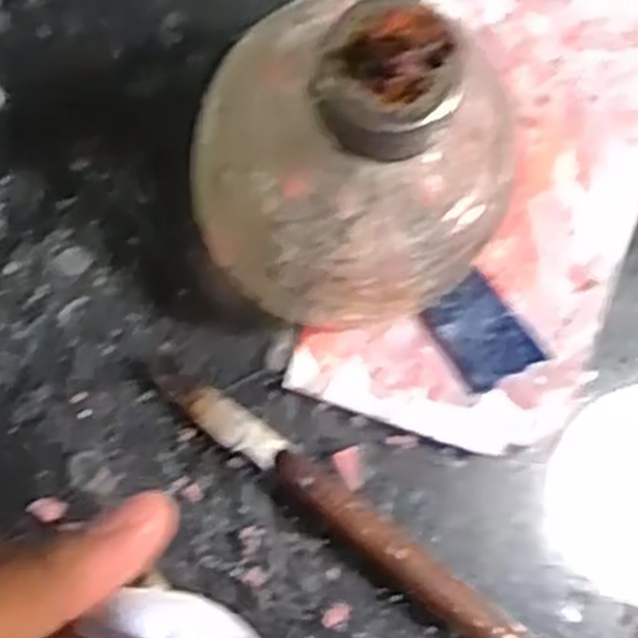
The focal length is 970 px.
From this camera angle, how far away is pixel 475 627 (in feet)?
0.823

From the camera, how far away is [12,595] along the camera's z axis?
133 mm

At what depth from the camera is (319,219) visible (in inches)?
8.89

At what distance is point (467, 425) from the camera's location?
265 mm

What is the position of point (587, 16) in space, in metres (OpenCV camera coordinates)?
(0.075, -0.083, 0.300)

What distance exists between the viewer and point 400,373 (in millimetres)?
267

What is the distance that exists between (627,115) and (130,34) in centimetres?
14.0

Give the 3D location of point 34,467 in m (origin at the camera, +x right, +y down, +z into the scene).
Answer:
(-0.075, 0.039, 0.248)

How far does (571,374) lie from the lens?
0.885 ft

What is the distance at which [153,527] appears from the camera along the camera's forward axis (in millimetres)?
143

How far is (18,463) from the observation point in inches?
9.78

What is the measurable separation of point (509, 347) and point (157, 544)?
0.490ft

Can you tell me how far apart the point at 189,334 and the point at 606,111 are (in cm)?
13.3

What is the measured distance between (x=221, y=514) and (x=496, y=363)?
3.32 inches

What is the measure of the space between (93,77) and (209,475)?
4.41 inches

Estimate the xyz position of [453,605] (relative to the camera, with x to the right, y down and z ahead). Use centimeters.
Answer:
(3.6, 7.5, 25.2)

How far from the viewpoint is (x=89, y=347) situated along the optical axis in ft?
0.840
